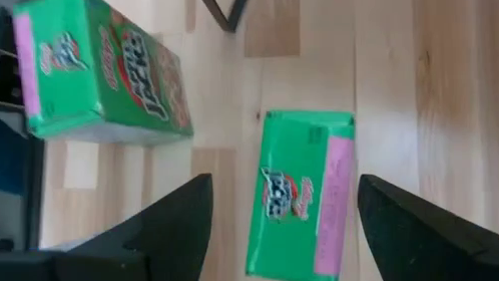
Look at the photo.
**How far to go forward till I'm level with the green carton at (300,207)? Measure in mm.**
Roughly 14mm

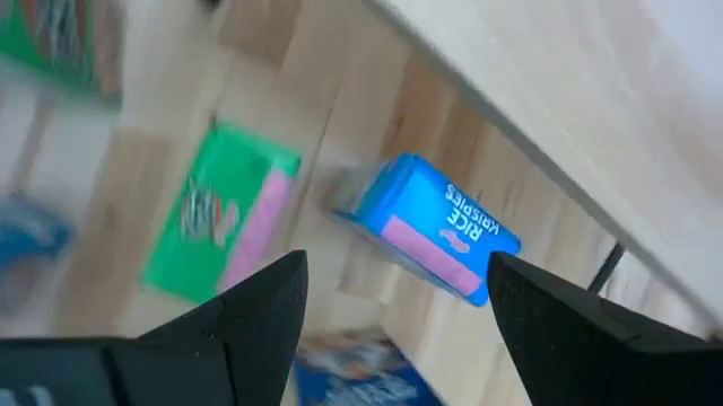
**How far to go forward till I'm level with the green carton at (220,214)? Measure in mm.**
Roughly 32mm

